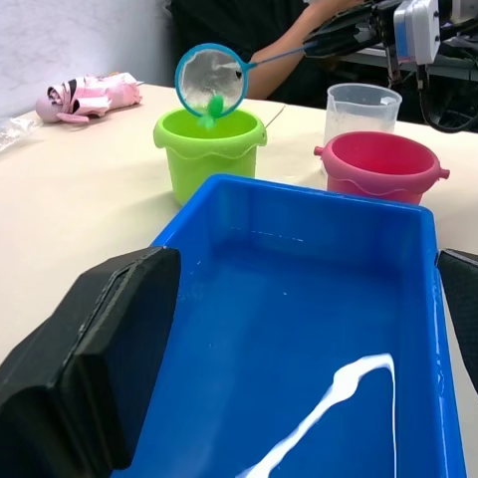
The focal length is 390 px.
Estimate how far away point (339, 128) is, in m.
0.487
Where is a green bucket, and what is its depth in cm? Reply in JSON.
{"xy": [208, 149], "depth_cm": 36.6}
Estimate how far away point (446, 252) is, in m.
0.096
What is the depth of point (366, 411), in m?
0.241
